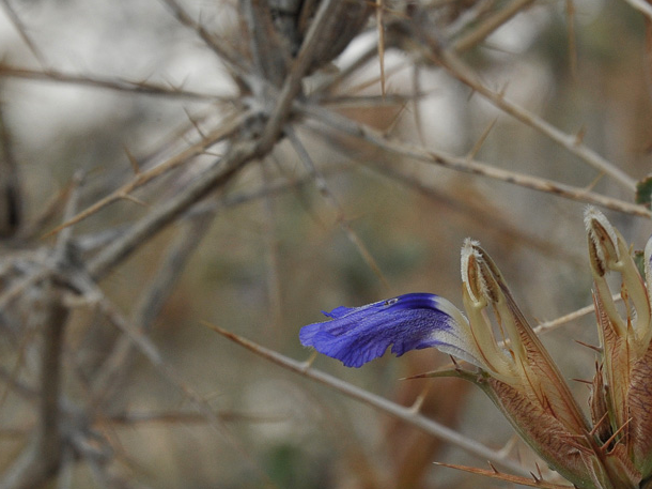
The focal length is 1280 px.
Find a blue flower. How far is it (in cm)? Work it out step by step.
Location: (391, 330)
Endpoints: (298, 334), (465, 326)
Size in pixels = √((465 - 298)² + (334 - 326)²) = 167 px
Actual size ≈ 2.2 cm
Distance from the camera = focal length × actual size / size in pixels = 1280 × 2.2 / 167 = 16.9 cm
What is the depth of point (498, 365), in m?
0.167
